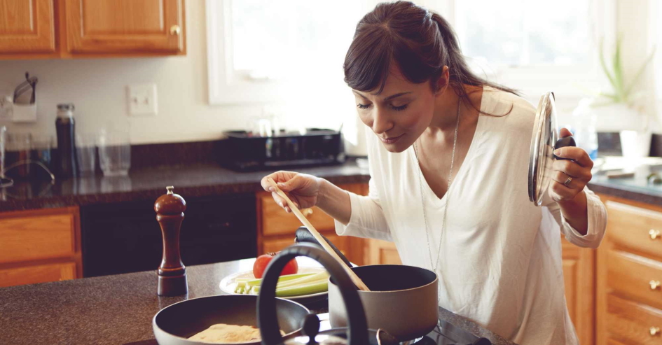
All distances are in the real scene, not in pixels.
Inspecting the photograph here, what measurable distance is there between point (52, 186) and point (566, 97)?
2.49m

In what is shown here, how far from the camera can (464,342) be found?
105cm

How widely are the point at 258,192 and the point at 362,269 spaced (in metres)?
1.60

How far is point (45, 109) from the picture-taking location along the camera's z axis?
3.01 metres

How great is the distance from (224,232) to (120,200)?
1.36 feet

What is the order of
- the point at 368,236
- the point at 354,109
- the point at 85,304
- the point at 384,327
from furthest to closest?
the point at 354,109 > the point at 368,236 > the point at 85,304 > the point at 384,327

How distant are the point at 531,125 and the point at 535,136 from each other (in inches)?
15.0

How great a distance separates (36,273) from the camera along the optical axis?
2422 millimetres

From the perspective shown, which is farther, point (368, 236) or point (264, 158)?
point (264, 158)

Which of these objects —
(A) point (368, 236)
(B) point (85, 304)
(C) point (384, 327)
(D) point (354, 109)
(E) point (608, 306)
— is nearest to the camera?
(C) point (384, 327)

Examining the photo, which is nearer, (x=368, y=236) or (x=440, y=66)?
(x=440, y=66)

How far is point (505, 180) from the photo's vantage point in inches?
57.6

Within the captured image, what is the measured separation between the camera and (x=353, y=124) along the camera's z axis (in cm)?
337

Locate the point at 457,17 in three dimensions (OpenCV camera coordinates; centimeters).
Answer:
(64, -78, 343)

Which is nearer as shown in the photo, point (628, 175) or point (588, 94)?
point (628, 175)

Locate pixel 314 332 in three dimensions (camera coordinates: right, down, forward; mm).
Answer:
(-20, 199, 842)

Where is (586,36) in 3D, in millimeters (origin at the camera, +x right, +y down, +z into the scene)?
(1320, -702, 3500)

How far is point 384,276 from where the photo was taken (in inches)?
44.3

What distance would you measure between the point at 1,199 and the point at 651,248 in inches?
90.2

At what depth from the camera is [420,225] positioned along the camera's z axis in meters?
1.59

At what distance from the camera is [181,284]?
1365 millimetres

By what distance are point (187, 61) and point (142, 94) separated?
26 cm

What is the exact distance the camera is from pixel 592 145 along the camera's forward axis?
3139 millimetres
